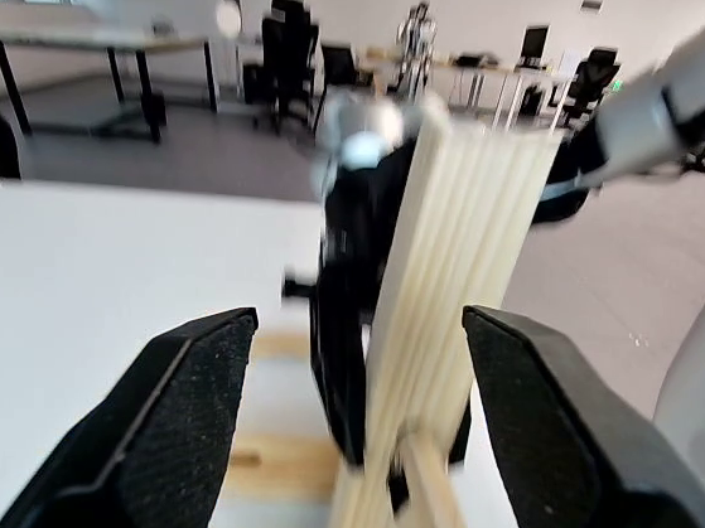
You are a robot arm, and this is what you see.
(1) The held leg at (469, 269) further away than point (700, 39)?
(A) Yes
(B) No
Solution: (B)
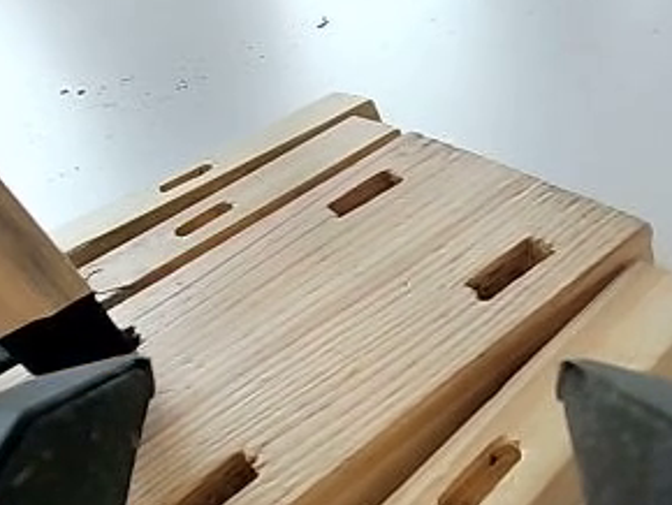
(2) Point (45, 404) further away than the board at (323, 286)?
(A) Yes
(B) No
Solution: (B)
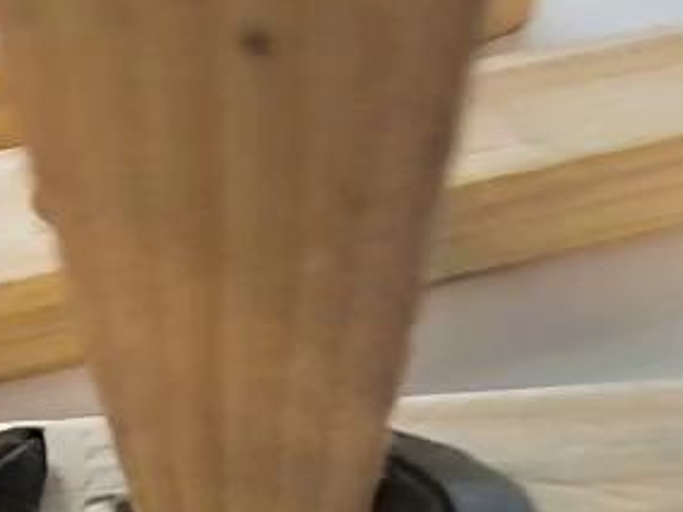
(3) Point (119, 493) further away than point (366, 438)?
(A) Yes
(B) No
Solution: (A)
